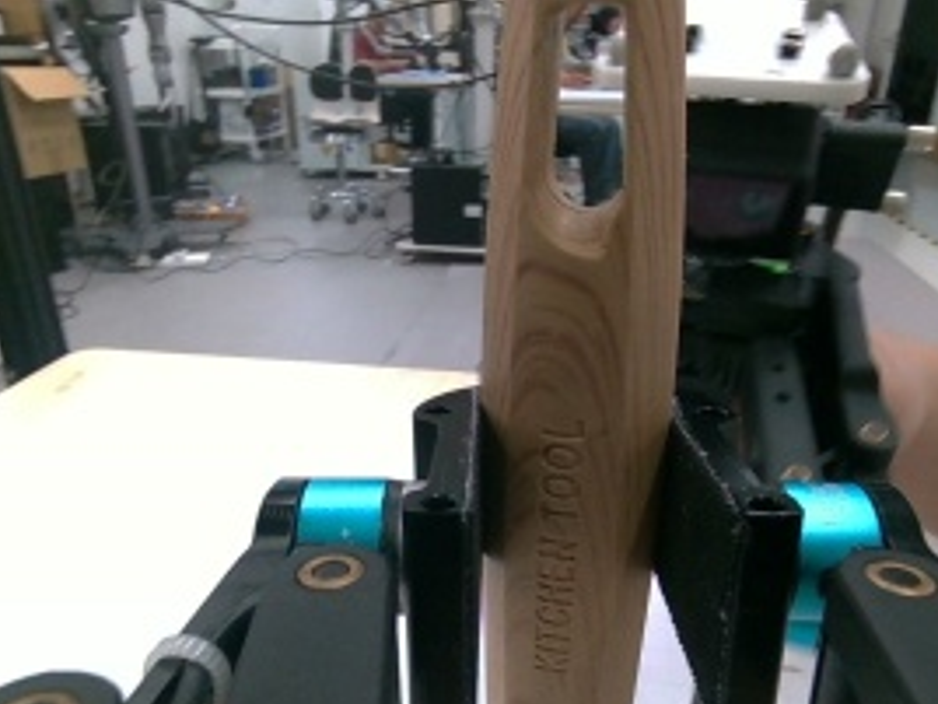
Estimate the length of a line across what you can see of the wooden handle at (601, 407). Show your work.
True span ≈ 2.3 cm
Edge pixels: (484, 402), (670, 410)
Span in the image = sqrt((670 - 484)^2 + (410 - 402)^2) = 186 px
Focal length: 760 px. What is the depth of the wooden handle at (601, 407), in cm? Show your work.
Depth = focal length * true span / span in the image = 760 * 2.3 / 186 = 9.4 cm
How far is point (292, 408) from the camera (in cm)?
56.1
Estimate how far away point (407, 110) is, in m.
3.778
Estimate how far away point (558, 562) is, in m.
0.102
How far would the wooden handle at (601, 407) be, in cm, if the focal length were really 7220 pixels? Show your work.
Depth = focal length * true span / span in the image = 7220 * 2.3 / 186 = 89.3 cm
